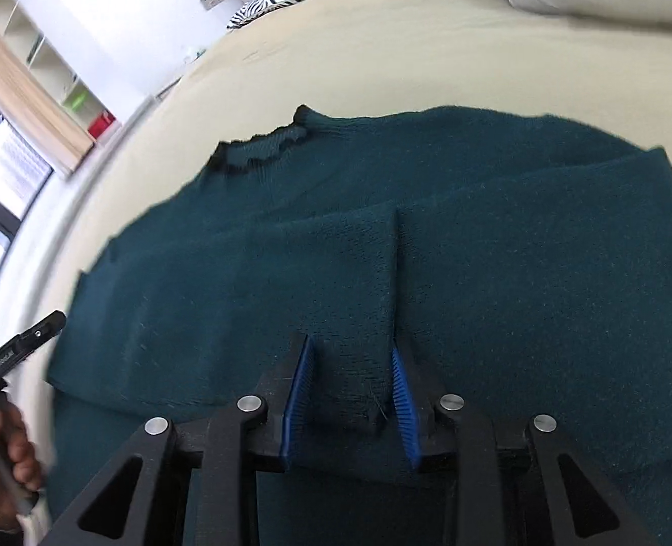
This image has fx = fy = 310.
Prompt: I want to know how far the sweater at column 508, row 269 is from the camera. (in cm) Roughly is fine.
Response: 12cm.

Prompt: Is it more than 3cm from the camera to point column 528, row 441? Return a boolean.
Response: True

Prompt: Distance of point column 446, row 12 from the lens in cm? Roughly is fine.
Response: 30cm.

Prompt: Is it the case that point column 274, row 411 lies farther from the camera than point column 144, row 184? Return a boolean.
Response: False

